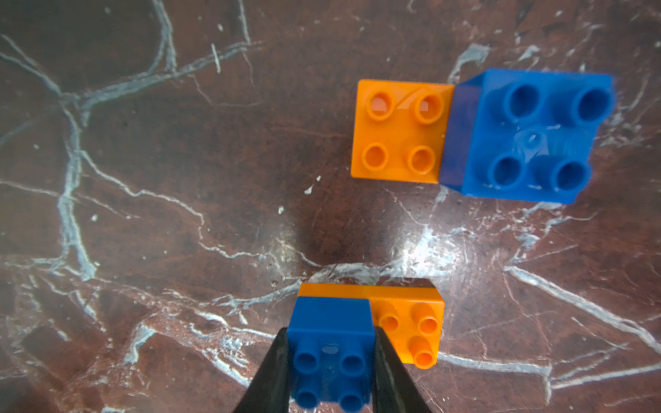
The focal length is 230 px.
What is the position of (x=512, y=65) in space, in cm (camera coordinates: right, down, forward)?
(6.7, -4.8, 8.4)

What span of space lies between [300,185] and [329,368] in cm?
6.6

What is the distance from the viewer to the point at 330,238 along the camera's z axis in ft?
0.344

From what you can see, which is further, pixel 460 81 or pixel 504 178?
pixel 460 81

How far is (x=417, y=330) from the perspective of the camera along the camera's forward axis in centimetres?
9.7

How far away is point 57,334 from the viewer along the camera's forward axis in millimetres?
129

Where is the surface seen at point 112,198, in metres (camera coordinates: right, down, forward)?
(-0.100, -0.003, 0.107)

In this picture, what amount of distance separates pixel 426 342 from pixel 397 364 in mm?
34

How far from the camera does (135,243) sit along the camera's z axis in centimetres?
11.2

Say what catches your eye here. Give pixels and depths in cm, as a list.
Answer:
- orange plate (412, 314): 9.7 cm
- table (143, 179): 10.4 cm
- loose orange (396, 129): 8.1 cm
- blue brick (331, 360): 8.3 cm

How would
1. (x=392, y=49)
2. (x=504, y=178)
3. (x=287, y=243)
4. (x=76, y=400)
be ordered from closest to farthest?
(x=504, y=178), (x=392, y=49), (x=287, y=243), (x=76, y=400)

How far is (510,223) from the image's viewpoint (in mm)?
98

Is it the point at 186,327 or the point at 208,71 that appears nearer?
the point at 208,71

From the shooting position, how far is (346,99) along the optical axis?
9.0cm

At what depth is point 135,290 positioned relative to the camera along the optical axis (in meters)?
0.119

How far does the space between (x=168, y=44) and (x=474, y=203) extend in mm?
136

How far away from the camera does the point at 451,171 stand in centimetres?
7.4

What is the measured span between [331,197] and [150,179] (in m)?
0.081
